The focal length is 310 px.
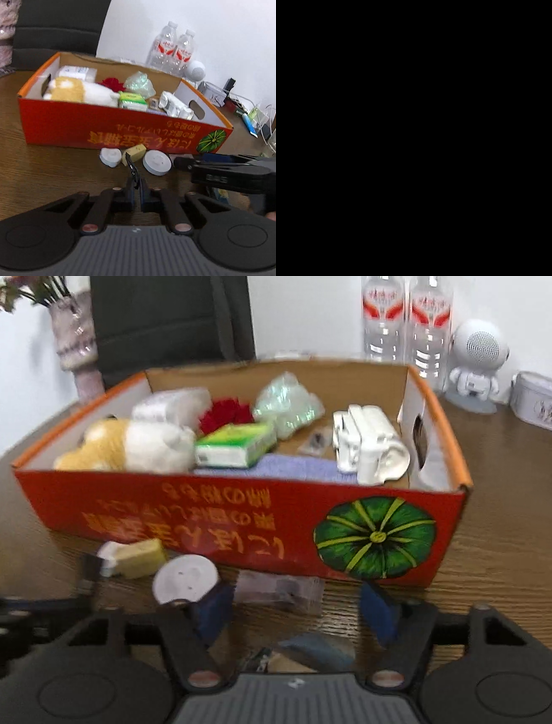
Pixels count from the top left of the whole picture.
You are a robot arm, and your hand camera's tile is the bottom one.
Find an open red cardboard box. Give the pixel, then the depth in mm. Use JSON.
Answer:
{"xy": [196, 513], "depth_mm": 162}

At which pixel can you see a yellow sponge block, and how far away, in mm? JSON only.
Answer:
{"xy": [142, 558], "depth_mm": 180}

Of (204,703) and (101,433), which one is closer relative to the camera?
(204,703)

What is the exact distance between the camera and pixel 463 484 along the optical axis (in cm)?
11.9

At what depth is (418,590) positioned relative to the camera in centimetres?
16.1

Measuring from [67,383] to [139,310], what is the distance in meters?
0.445

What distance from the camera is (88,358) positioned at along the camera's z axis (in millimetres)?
457

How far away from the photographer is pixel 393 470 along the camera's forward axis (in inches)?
9.07

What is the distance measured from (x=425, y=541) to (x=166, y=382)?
355 mm

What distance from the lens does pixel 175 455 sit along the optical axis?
25.0 cm

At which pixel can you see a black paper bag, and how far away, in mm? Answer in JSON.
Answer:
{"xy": [171, 286], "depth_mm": 346}

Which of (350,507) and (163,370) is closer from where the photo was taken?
(350,507)

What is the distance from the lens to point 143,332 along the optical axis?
1.311 ft

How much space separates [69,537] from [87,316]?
44.0cm

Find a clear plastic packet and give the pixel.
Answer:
[280,591]

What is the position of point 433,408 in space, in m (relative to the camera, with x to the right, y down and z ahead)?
(0.106, -0.064, 0.186)

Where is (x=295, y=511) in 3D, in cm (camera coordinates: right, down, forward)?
(0.9, 0.5, 14.4)

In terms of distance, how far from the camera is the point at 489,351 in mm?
304

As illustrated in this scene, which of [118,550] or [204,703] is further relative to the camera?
[118,550]

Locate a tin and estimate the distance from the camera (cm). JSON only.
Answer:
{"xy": [546, 408], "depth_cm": 30.6}

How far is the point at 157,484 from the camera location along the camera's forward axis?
15.5 cm

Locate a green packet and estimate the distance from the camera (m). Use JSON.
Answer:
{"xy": [234, 446], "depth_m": 0.240}

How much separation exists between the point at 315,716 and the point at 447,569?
0.529 feet
